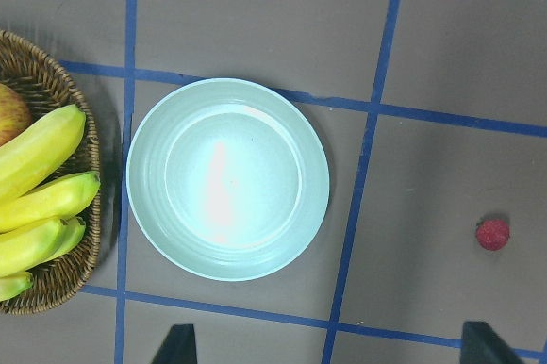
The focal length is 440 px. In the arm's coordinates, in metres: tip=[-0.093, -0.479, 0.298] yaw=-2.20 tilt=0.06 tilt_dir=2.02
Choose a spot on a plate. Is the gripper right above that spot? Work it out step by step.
Plate: at (228, 167)
Where the gripper would land: (321, 192)
Offset right in the picture ≈ -0.092 m
Offset up in the picture ≈ 0.023 m
Picture right, in the arm's axes = (cos(yaw), sin(yaw)) = (cos(-2.20), sin(-2.20)) = (-0.589, -0.808)
Picture up, in the arm's axes = (-sin(yaw), cos(yaw)) = (0.808, -0.589)
Move = offset right * picture right + offset up * picture up = -0.092 * (-0.589, -0.808) + 0.023 * (0.808, -0.589) = (0.073, 0.061) m
Target = tip + move = (-0.093, -0.479) + (0.073, 0.061) = (-0.020, -0.418) m
Distance to move = sqrt(0.073^2 + 0.061^2) = 0.095 m
Lined up (within 0.02 m)? 0.095 >= 0.02, so no
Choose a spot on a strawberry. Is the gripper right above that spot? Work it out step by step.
Strawberry: at (492, 233)
Where the gripper would land: (321, 192)
Offset right in the picture ≈ 0.165 m
Offset up in the picture ≈ -0.042 m
Picture right, in the arm's axes = (cos(yaw), sin(yaw)) = (cos(-2.20), sin(-2.20)) = (-0.589, -0.808)
Picture up, in the arm's axes = (-sin(yaw), cos(yaw)) = (0.808, -0.589)
Move = offset right * picture right + offset up * picture up = 0.165 * (-0.589, -0.808) + (-0.042) * (0.808, -0.589) = (-0.131, -0.109) m
Target = tip + move = (-0.093, -0.479) + (-0.131, -0.109) = (-0.224, -0.588) m
Distance to move = sqrt((-0.131)^2 + (-0.109)^2) = 0.170 m
Lined up (within 0.02 m)? 0.170 >= 0.02, so no
